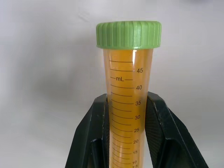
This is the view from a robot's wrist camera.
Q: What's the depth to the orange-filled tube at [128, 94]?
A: 7.5 centimeters
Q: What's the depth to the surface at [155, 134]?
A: 6.8 centimeters
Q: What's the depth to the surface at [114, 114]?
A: 8.3 centimeters
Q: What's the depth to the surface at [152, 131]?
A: 7.3 centimeters
